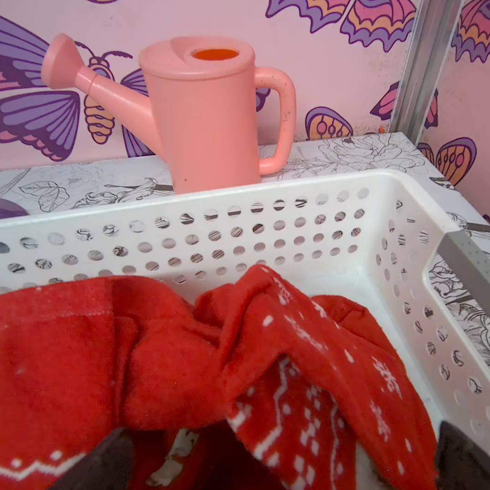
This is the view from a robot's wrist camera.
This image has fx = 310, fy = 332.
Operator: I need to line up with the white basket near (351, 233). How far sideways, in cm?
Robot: Best guess: 5.0 cm right.
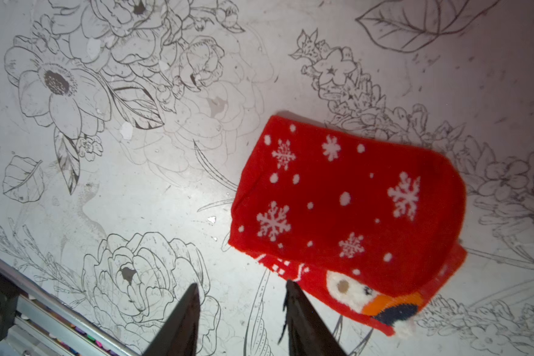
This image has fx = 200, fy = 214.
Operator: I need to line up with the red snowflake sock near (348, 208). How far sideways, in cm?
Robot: Best guess: 6.0 cm right.
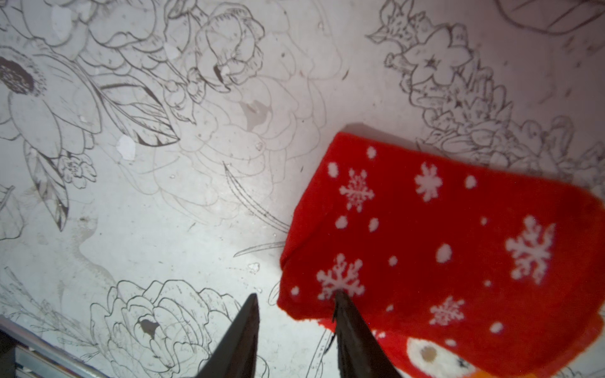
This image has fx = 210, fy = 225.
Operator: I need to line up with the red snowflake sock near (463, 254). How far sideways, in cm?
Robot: Best guess: 6.6 cm right.
